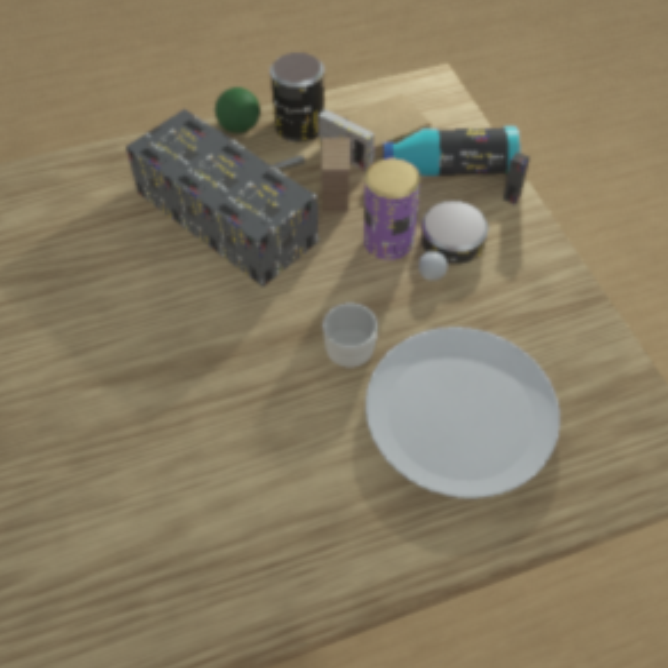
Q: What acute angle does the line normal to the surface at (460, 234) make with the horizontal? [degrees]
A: ~88°.
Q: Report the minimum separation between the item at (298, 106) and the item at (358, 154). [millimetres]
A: ~13 mm.
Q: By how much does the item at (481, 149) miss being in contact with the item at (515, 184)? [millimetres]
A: ~15 mm.
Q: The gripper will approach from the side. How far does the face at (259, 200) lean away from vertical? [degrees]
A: ~90°.
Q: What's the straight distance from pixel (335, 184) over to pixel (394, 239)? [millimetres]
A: ~115 mm.
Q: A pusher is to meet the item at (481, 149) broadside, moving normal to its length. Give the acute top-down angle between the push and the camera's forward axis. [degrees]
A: ~2°.
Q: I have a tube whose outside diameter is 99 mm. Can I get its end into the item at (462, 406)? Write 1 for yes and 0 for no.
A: 1
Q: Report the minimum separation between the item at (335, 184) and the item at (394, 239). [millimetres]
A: ~42 mm.
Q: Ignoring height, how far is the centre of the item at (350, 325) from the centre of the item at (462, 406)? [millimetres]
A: ~154 mm.
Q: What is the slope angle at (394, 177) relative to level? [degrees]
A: ~0°.
